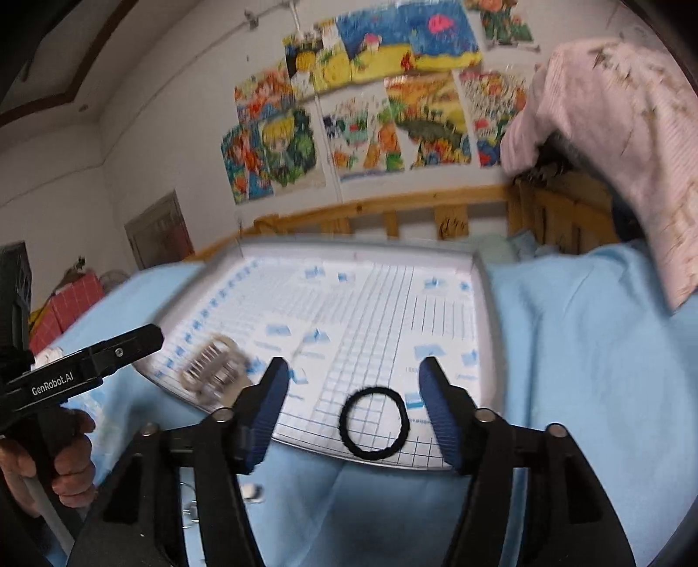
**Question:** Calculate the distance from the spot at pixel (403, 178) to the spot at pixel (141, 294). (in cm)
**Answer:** 89.2 centimetres

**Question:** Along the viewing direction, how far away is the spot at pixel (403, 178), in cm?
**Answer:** 91.0 centimetres

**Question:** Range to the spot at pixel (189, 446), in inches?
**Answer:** 2.4 inches

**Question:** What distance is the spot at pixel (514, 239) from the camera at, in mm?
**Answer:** 776 millimetres

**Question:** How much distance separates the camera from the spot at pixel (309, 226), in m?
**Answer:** 1.078 metres

